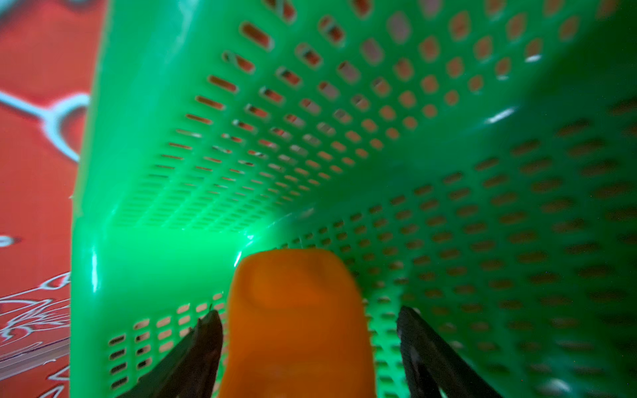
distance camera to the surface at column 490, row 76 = 7.0 centimeters
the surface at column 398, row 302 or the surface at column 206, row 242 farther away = The surface at column 206, row 242
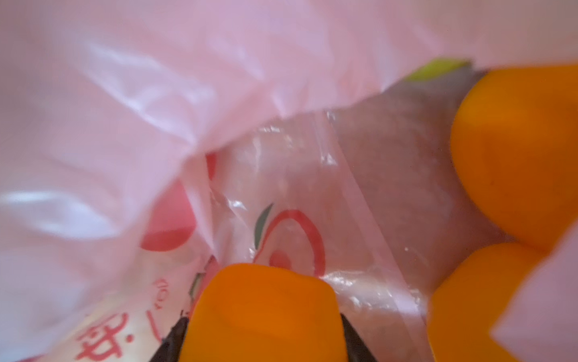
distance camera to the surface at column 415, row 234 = 14.7 centimeters
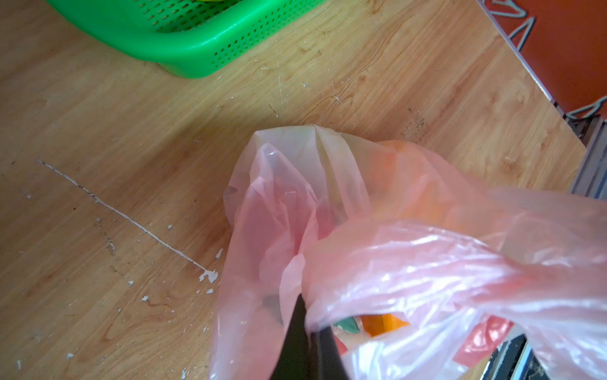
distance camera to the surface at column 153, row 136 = 20.8 centimeters
